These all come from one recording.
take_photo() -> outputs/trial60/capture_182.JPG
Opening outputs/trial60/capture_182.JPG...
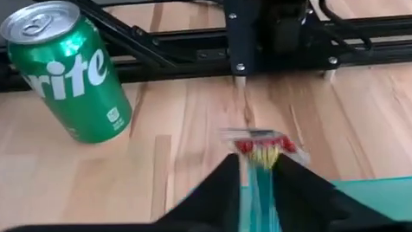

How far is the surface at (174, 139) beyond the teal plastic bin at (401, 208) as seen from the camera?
11.5 cm
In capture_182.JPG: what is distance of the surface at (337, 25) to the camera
36.1 cm
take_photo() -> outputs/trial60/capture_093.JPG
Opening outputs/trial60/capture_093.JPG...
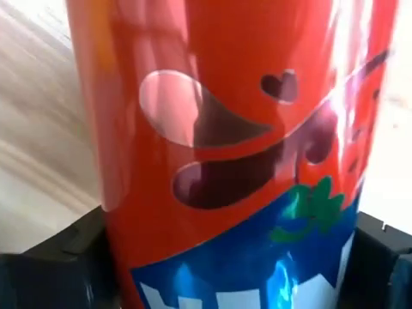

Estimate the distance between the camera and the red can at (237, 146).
5.4 cm
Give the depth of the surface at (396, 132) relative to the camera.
13.2 cm
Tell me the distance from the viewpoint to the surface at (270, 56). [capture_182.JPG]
31.7 cm
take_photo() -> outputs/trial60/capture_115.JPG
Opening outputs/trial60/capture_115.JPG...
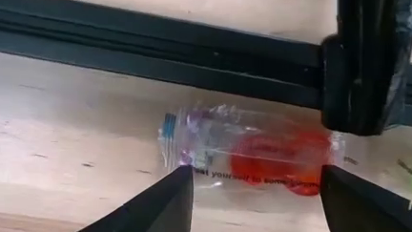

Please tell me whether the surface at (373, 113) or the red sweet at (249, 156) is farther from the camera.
The red sweet at (249, 156)
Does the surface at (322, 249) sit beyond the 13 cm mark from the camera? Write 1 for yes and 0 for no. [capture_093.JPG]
0
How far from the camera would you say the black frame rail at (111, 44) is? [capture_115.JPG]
10.6 cm
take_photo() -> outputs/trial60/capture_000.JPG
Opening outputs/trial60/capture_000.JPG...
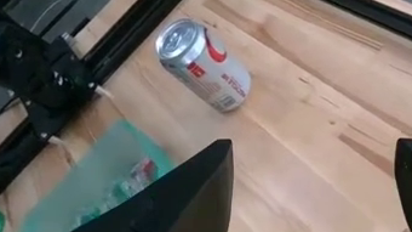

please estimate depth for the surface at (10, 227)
66.0 cm
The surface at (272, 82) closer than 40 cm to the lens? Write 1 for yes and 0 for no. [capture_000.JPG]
0
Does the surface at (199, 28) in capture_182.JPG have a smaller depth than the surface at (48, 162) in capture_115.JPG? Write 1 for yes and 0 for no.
0
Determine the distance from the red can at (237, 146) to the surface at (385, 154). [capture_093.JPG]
11.5 cm
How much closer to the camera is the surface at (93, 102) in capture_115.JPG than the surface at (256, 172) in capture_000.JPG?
33.1 cm
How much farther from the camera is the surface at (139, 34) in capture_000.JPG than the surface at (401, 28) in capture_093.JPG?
58.6 cm
